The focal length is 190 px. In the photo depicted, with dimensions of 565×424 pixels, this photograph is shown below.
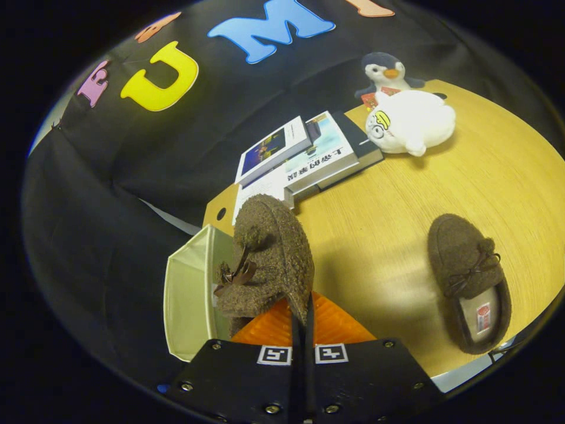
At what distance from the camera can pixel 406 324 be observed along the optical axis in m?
0.188

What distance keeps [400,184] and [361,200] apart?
84mm

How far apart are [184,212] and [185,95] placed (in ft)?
2.311

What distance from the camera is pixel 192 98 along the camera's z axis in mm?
533

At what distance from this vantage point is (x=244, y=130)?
0.676m

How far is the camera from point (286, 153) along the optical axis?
438 mm

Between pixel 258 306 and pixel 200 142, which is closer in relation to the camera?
pixel 258 306

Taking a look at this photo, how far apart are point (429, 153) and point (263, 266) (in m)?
0.383

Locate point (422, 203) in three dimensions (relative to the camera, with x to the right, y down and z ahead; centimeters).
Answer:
(23.2, -1.9, 26.1)

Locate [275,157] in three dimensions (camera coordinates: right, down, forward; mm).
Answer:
(-18, -148, 443)

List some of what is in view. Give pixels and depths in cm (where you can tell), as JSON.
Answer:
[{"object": "white plush toy", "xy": [409, 121], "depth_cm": 25.5}, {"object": "wooden table", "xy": [381, 235], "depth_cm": 28.6}, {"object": "brown fuzzy shoe", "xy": [268, 254], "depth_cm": 13.6}, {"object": "pale storage box", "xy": [189, 294], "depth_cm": 36.3}, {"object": "penguin plush", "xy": [389, 73]}]

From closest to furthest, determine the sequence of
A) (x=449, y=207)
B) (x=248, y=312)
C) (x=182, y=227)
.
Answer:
(x=248, y=312) < (x=449, y=207) < (x=182, y=227)

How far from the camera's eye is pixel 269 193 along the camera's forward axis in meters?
0.418

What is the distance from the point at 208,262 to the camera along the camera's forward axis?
25.5 centimetres

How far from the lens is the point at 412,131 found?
0.259 metres

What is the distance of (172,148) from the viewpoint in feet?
2.240

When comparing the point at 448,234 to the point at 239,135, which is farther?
the point at 239,135

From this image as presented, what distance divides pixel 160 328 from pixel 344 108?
1330 millimetres
